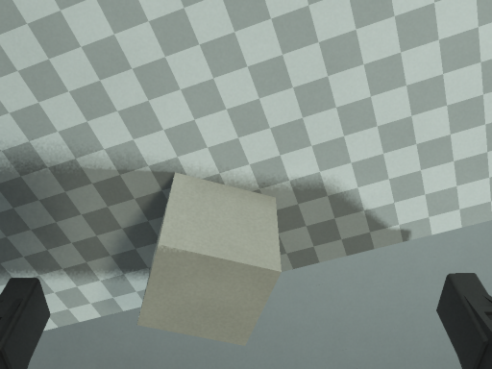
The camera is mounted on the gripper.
Within 0.04m, is the end effector aimed at point [455, 211]? Return a boolean.
False
Point [427, 31]: left or right of the hand?
right
Would a 0.007m advance of the TCP along its approach vector fall short of point [55, 231]? Return a boolean.
True
